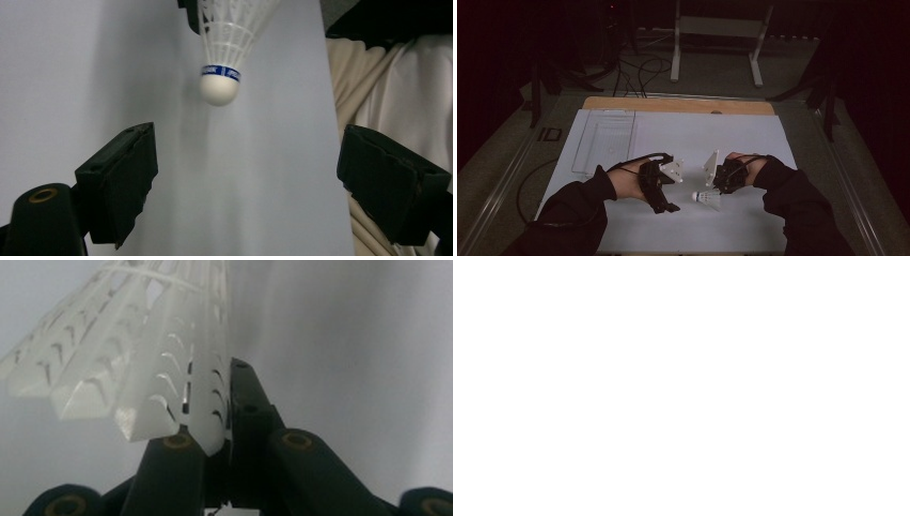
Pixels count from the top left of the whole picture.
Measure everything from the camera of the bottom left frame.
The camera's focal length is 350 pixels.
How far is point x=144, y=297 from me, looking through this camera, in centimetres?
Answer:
6.3 cm
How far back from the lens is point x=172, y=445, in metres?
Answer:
0.073 m
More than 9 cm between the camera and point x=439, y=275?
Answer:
Yes
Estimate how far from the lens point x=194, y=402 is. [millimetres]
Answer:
76 mm
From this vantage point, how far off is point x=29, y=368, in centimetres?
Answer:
6.2 cm
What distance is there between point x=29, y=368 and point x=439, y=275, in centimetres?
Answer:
20.5 cm
